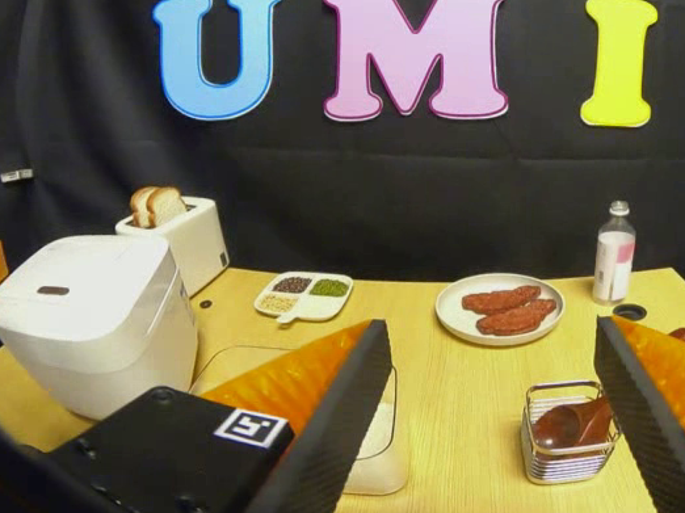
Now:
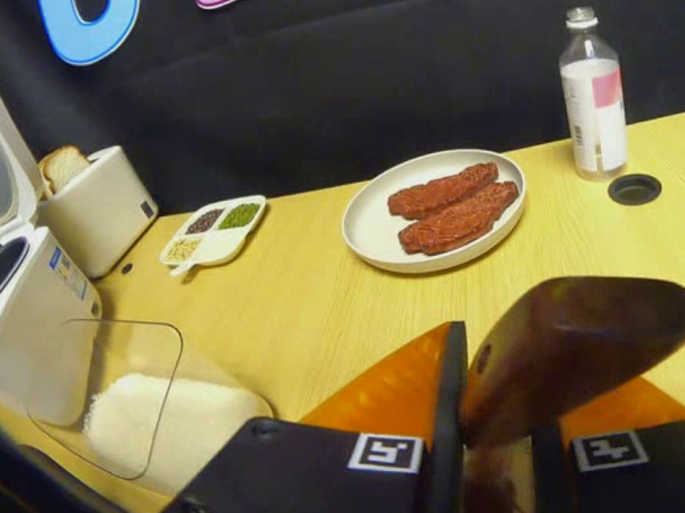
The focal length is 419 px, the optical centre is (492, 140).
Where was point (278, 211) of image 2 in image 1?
[362, 291]
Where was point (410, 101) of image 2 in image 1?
[472, 229]
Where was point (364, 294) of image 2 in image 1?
[453, 355]
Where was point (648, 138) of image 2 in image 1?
[641, 283]
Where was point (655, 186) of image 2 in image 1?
[643, 313]
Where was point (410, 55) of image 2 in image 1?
[482, 197]
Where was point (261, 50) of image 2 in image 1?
[369, 165]
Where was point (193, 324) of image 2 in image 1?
hidden
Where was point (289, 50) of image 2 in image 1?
[392, 171]
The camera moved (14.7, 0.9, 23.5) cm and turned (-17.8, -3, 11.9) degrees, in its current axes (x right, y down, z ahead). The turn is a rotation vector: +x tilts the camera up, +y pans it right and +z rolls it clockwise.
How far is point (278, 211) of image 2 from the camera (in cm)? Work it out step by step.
In image 1: (362, 291)
Lens distortion: too large to triangulate
Depth ~ 52.7 cm
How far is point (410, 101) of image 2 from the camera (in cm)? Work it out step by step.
In image 1: (472, 229)
Lens distortion: too large to triangulate
Depth ~ 63.5 cm
